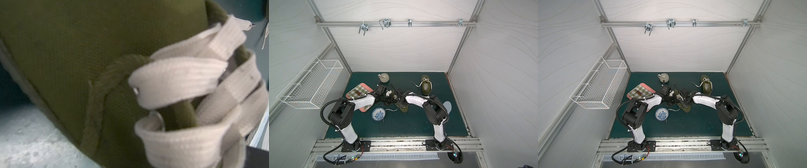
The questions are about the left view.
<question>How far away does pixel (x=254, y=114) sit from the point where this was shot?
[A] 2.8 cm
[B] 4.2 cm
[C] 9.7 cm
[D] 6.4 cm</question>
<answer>[D]</answer>
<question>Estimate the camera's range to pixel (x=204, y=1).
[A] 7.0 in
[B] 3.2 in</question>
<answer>[B]</answer>
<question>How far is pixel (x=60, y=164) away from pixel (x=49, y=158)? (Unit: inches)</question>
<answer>0.3 in</answer>
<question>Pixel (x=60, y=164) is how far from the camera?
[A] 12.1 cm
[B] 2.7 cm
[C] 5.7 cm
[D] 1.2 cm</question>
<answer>[A]</answer>
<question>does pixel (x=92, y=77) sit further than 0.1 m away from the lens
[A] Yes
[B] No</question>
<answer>[B]</answer>
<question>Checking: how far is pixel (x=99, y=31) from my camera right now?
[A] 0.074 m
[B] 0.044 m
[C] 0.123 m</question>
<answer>[A]</answer>
